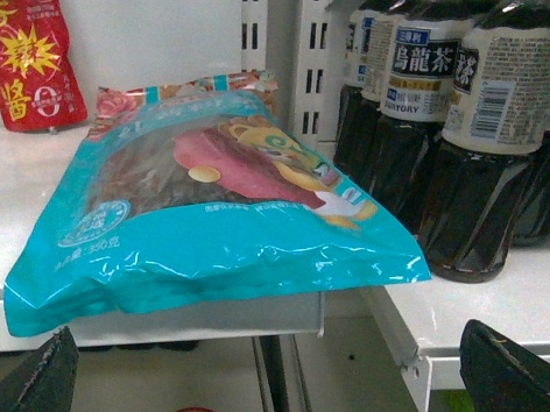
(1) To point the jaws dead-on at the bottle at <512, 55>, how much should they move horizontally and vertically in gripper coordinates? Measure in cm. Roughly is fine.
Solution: right: 16 centimeters; up: 3 centimeters
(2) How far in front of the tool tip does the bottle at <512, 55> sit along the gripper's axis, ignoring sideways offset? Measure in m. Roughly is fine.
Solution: about 0.22 meters
